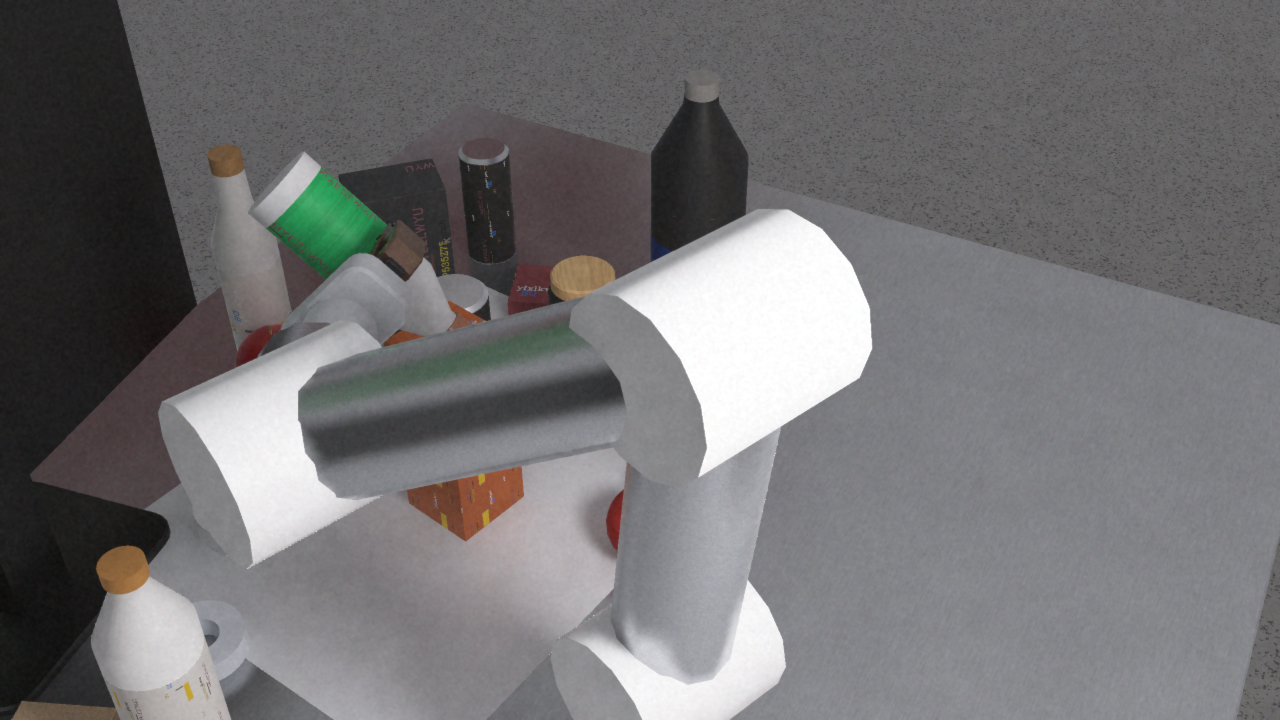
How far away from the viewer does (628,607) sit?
0.775m

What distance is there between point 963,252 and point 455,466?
94.8cm

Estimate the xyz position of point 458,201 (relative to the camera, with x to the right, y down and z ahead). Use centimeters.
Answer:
(-21.4, -18.7, 159.2)

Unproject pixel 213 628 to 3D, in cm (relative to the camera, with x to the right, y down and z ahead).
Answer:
(-34.2, 21.5, 108.3)

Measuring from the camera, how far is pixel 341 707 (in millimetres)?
1034

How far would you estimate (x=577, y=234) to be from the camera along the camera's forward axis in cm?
153.7

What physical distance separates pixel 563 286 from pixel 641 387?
64.6 cm

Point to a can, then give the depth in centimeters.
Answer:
[487,200], 143.3 centimeters

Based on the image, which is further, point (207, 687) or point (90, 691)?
point (90, 691)

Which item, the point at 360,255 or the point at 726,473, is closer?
the point at 726,473

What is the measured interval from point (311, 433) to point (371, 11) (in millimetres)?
3314

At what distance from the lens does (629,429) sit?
0.650m

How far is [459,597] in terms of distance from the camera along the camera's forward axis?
1.119 metres

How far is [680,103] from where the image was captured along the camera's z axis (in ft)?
11.089

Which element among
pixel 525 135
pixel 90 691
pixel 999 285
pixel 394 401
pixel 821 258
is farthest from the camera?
pixel 525 135

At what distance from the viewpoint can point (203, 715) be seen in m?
0.934

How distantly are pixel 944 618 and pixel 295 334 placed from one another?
0.593m

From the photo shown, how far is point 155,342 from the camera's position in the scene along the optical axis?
4.029 ft
